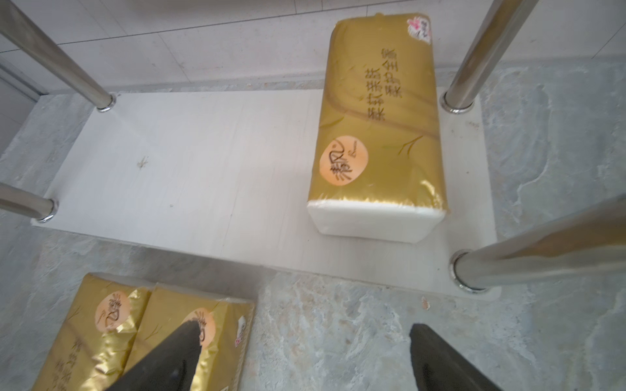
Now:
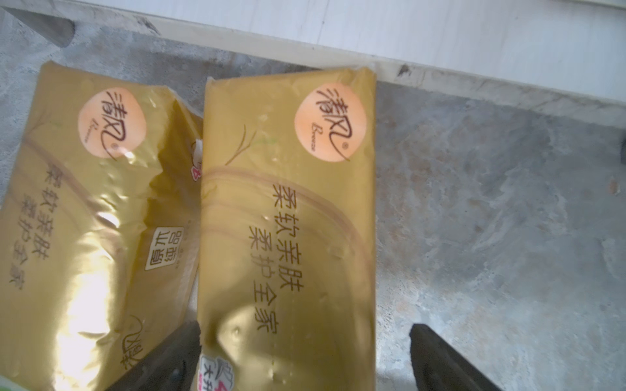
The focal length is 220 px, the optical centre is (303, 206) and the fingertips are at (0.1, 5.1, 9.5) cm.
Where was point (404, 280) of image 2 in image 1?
[303, 387]
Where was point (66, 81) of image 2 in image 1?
[94, 289]
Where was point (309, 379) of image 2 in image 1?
out of view
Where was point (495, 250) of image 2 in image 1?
[361, 357]
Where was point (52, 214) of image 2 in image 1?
[71, 368]
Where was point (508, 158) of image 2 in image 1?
[360, 289]
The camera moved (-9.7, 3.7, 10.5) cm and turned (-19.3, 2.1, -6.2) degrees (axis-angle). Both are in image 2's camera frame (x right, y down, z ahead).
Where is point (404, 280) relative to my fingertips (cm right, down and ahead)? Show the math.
Same point in image 1: (303, 387)
Lens distortion: small
Corrected for the turn = (303, 387) rotated by (19.3, -2.1, 6.2) degrees = (283, 286)
Shift in x = 283 − 404 = -121 px
Pixels from centre = 283 − 303 = -20 px
Depth = (focal length × move right − pixels from centre × move ahead) / shift = (220 × (-9.7) − (-20) × 10.5) / (-121) = (-2134 − (-210)) / (-121) = -1924 / (-121) = 15.9 cm
Right of the camera ≈ 7.4 cm
Down from the camera ≈ 5.0 cm
From the fingertips = (right, down, depth) − fingertips = (7.4, 5.0, 15.9) − (0.1, 5.1, 9.5) = (7.3, -0.1, 6.4) cm
If I closed now, would that point be between the fingertips? no
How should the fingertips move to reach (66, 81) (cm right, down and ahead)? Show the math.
Same point in image 1: (94, 289)
Lens distortion: small, but non-square pixels can throw off triangulation
Estimated depth ≈ 11.1 cm
Right of the camera ≈ -12.0 cm
Down from the camera ≈ -6.0 cm
From the fingertips = (right, down, depth) − fingertips = (-12.0, -6.0, 11.1) − (0.1, 5.1, 9.5) = (-12.1, -11.1, 1.6) cm
If I closed now, would that point be between the fingertips? no
